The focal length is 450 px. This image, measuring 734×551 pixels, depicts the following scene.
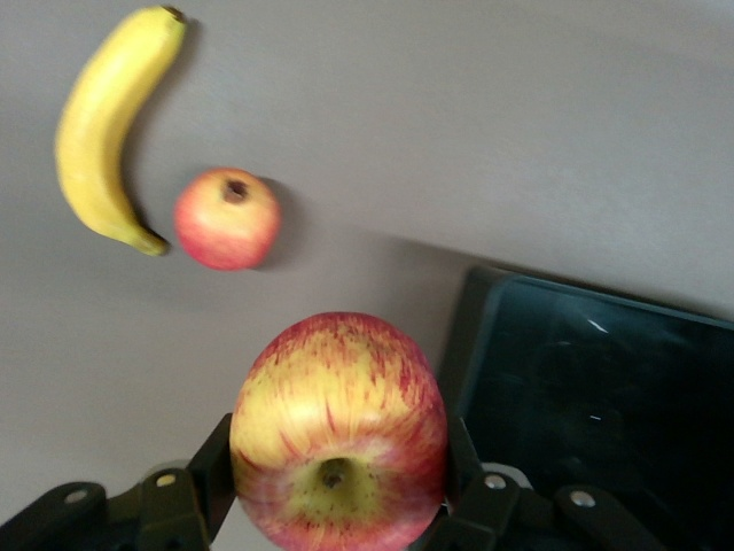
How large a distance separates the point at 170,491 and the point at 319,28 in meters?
0.349

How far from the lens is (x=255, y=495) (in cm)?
12.6

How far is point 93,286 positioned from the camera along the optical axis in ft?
1.312

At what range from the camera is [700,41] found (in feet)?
1.158

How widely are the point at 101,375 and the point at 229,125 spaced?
0.265 m

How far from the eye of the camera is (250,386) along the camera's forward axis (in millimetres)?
132

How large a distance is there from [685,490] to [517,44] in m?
0.455

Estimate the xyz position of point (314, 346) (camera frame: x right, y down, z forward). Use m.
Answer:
(-0.017, 0.020, 0.133)

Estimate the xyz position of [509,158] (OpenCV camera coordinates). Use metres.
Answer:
(0.117, -0.102, 0.373)

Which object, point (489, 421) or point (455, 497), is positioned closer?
point (455, 497)

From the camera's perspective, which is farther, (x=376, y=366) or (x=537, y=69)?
(x=537, y=69)

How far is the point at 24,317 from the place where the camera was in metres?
0.407

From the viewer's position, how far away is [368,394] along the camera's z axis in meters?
0.122

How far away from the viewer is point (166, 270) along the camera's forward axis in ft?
1.299

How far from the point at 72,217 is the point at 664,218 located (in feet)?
1.699

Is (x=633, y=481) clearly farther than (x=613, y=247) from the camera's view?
Yes

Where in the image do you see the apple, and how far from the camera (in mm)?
(340, 431), 120 mm

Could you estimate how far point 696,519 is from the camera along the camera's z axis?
0.444m
